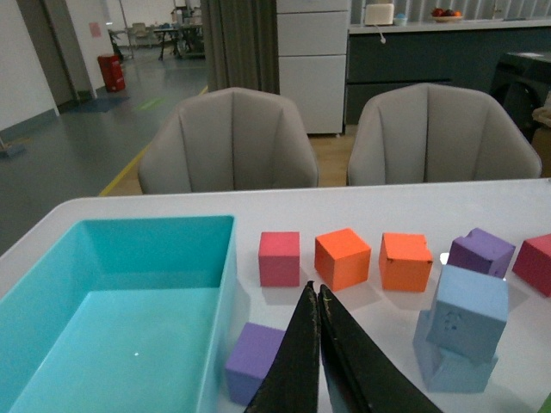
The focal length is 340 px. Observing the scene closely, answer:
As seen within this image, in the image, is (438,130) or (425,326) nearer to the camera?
(425,326)

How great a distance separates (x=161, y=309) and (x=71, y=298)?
0.408ft

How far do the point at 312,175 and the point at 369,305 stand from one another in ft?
1.47

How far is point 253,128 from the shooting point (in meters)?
0.95

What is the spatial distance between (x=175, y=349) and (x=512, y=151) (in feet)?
3.03

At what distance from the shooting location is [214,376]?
1.090 ft

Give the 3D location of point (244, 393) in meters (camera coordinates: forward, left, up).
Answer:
(0.343, 0.031, -0.183)

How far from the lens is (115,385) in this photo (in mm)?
386

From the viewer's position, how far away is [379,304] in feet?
1.57

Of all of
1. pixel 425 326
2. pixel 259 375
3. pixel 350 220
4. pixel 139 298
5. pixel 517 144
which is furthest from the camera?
pixel 517 144

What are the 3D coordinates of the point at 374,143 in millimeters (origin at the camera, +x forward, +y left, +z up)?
(920, -266, 183)

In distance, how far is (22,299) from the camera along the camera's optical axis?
1.287 ft

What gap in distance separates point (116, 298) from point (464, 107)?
0.97 metres

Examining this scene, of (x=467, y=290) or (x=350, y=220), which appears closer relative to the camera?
(x=467, y=290)

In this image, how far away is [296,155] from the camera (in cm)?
88.6

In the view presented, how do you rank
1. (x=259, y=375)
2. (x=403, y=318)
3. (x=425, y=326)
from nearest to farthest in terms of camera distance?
(x=259, y=375), (x=425, y=326), (x=403, y=318)

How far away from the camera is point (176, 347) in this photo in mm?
428

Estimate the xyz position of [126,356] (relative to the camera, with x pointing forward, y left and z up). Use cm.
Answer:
(41.9, 18.3, -17.8)

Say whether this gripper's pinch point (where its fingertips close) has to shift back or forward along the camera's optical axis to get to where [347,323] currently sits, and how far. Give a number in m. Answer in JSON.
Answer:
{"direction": "back", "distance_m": 0.021}

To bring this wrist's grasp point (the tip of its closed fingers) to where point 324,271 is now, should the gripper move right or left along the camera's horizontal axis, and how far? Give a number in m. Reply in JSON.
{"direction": "right", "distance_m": 0.063}

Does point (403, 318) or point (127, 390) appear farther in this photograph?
point (403, 318)

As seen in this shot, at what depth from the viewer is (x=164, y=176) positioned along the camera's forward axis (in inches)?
36.61

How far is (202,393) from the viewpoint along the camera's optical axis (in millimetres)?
267

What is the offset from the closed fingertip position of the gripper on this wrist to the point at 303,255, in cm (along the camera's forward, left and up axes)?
(47.7, -3.9, -5.2)

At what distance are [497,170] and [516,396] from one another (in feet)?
2.30

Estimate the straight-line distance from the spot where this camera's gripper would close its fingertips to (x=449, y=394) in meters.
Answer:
0.36

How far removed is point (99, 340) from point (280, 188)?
1.947ft
